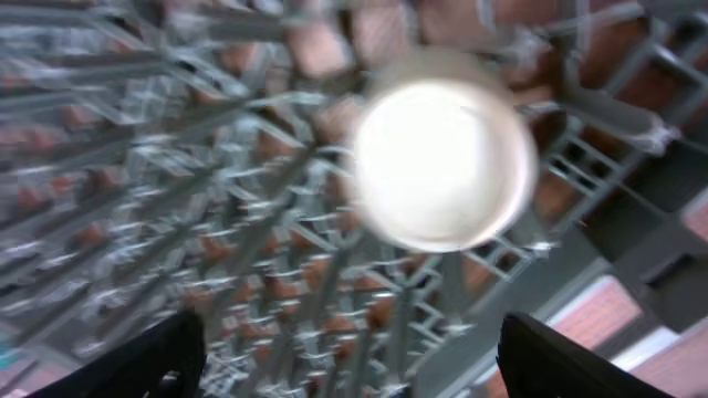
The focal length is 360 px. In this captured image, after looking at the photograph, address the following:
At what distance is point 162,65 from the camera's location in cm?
21.9

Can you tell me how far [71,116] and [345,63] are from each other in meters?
0.20

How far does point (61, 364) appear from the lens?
293 mm

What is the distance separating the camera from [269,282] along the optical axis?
0.939ft

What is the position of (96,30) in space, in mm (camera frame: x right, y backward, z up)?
(-158, -221, 104)

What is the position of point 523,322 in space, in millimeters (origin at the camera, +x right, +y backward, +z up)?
(41, -84, -29)

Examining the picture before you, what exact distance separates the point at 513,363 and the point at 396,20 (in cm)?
17.5

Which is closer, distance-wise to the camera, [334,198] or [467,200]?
[467,200]

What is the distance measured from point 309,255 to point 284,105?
0.11 meters

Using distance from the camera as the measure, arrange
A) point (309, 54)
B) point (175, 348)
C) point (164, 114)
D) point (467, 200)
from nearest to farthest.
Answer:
point (175, 348) → point (467, 200) → point (309, 54) → point (164, 114)

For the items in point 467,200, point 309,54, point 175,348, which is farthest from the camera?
point 309,54

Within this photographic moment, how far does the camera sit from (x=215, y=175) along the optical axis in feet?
0.82

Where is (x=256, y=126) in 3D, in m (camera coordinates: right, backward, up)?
(-0.061, -0.230, 0.046)

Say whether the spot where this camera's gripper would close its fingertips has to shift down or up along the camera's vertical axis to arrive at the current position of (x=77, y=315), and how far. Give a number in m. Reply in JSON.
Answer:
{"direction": "down", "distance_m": 0.072}

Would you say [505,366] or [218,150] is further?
[218,150]

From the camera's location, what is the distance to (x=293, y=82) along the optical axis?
21.8 centimetres

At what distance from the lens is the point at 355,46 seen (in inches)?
8.01

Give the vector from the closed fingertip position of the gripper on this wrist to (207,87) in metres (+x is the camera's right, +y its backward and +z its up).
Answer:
(-0.090, -0.129, 0.104)

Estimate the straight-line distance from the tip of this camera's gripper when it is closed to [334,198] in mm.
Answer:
151

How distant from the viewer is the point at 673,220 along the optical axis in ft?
0.46

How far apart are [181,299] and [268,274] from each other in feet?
0.30

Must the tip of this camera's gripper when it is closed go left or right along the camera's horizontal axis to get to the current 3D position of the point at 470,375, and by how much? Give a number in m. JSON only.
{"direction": "right", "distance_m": 0.071}

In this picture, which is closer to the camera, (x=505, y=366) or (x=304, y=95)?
(x=505, y=366)

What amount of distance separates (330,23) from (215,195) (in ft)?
0.47

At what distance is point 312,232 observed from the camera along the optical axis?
0.25 meters

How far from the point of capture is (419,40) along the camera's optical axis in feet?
0.64
